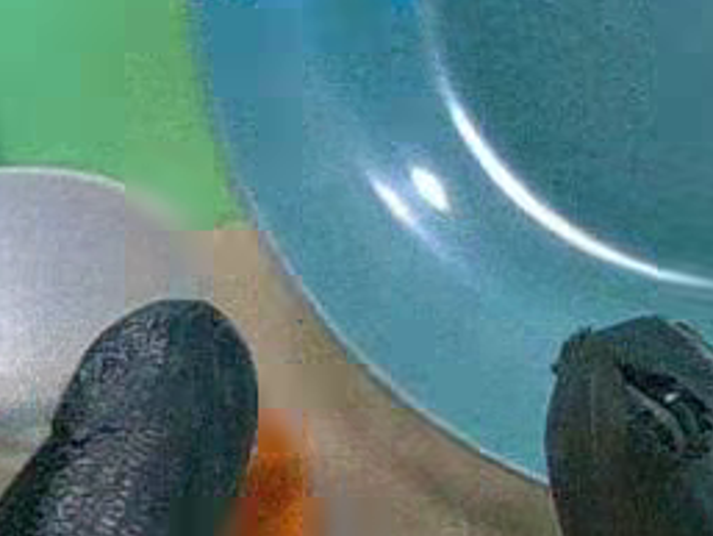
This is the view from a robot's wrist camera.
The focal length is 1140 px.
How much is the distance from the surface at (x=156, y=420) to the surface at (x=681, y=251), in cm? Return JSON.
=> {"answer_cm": 18.2}
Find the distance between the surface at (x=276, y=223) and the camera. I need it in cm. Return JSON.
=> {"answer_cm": 23.2}
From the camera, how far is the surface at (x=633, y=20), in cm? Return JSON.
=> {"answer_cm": 23.1}
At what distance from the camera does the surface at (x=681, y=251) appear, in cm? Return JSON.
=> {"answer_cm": 23.8}
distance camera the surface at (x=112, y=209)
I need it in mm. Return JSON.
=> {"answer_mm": 347}
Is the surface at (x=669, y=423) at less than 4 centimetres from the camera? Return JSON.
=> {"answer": false}
